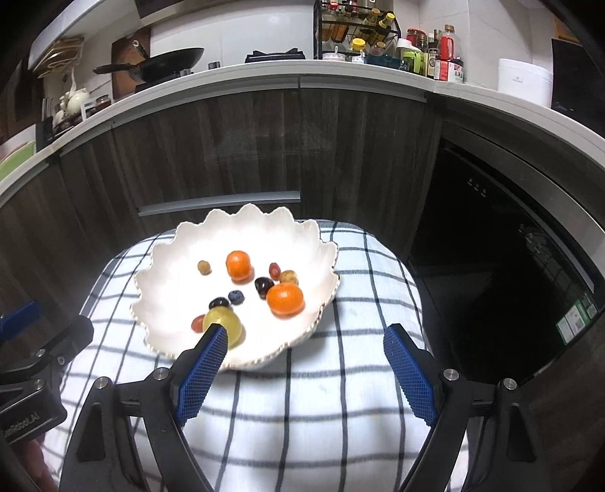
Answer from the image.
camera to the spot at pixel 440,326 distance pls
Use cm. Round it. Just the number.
61
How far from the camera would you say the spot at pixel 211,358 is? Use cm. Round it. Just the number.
9
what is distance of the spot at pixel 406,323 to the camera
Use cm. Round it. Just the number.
28
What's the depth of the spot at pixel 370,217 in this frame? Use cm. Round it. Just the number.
75
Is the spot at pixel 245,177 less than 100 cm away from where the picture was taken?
Yes.
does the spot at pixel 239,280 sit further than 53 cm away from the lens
No.
